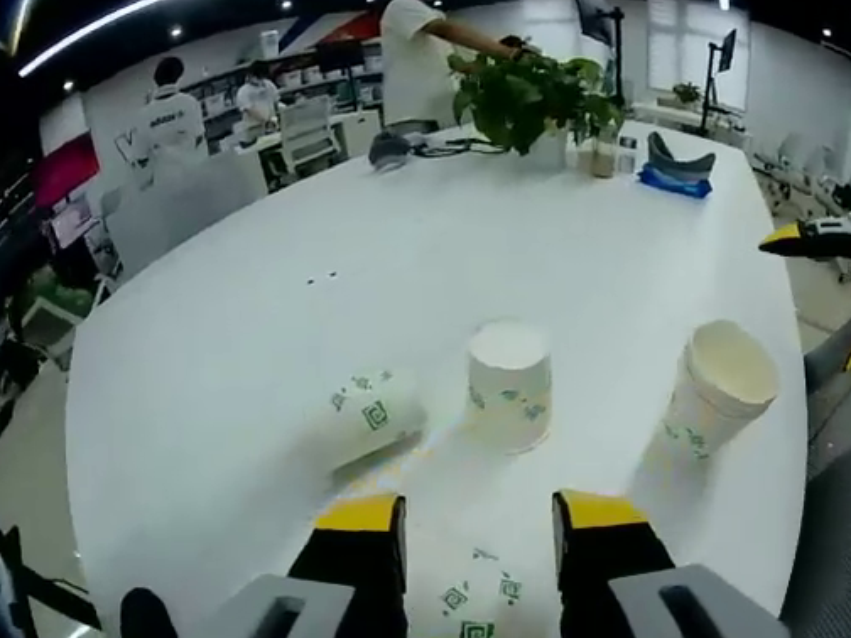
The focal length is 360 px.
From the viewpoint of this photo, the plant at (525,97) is 23in away.
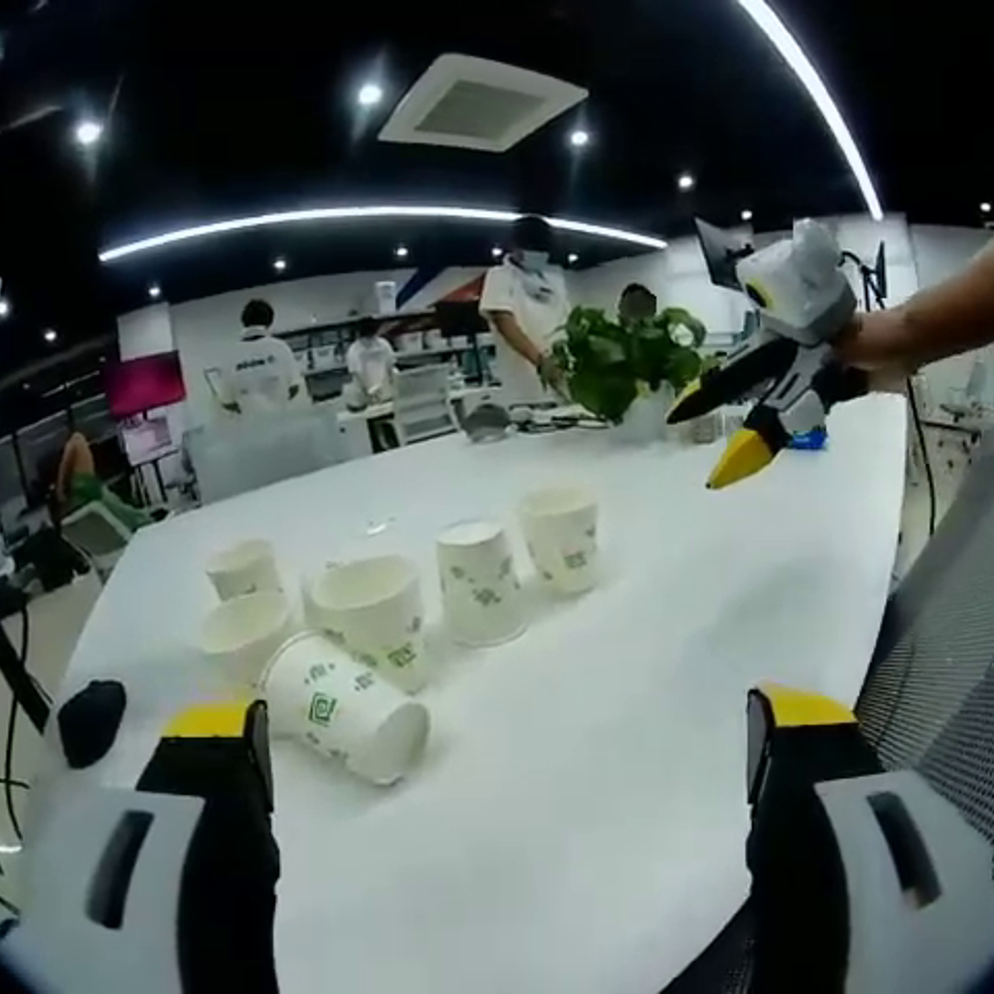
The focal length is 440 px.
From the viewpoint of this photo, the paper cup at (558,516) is 14in away.
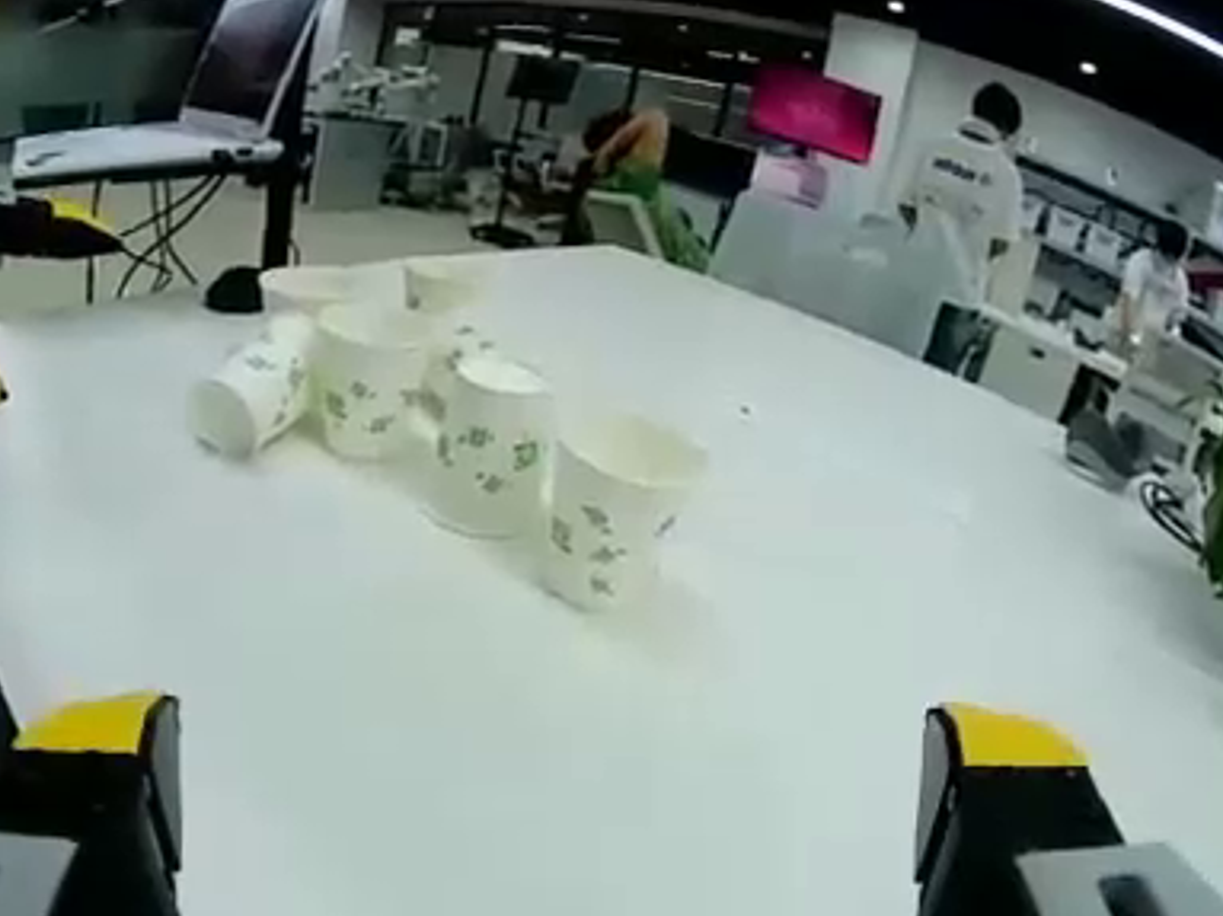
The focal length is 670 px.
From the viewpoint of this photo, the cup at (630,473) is 12in away.
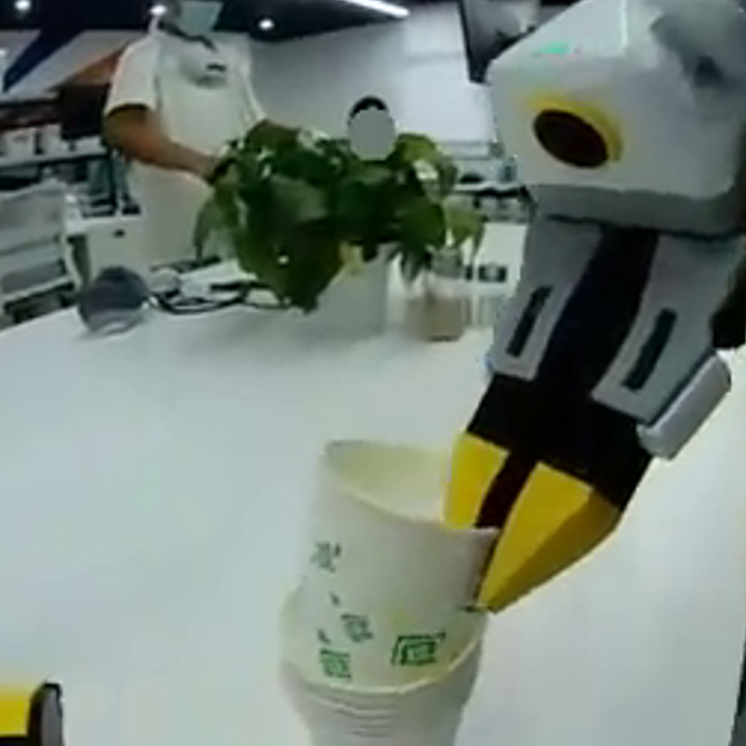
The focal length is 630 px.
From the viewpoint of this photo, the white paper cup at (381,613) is 7in away.
